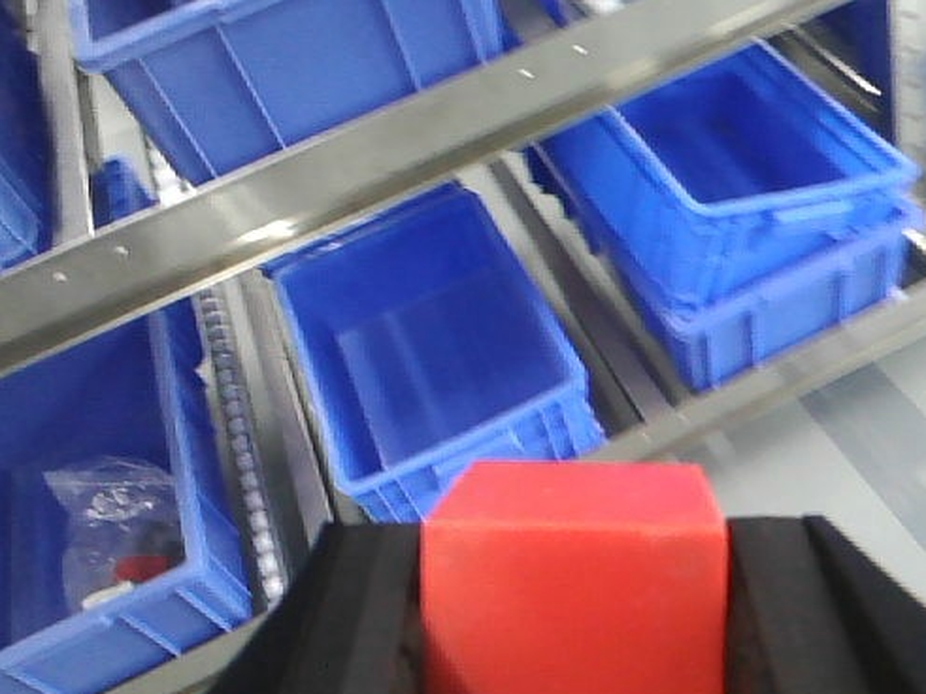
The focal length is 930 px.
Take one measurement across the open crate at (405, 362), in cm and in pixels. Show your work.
Physical span ~ 31.7 cm
Edges: (312, 399), (549, 306)
Span in pixels = sqrt((549 - 312)**2 + (399 - 306)**2) = 255 px
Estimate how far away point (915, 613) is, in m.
0.090
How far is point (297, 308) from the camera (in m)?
1.319
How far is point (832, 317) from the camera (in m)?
1.235
